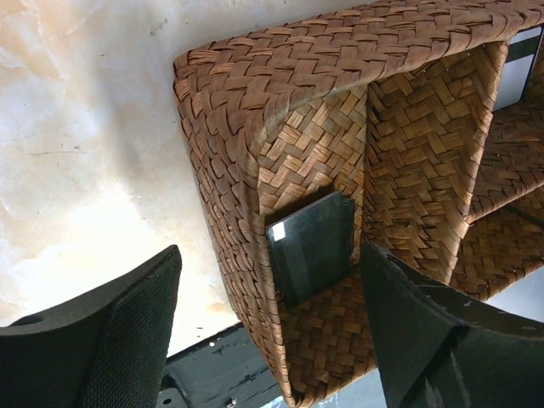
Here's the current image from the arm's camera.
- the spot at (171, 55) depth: 158 mm
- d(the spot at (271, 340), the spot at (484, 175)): 156 mm
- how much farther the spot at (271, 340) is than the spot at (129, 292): 81 mm
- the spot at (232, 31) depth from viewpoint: 165 mm
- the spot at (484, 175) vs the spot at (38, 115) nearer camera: The spot at (38, 115)
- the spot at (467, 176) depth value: 170 mm
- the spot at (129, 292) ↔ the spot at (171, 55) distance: 108 mm
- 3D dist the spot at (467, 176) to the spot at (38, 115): 188 mm
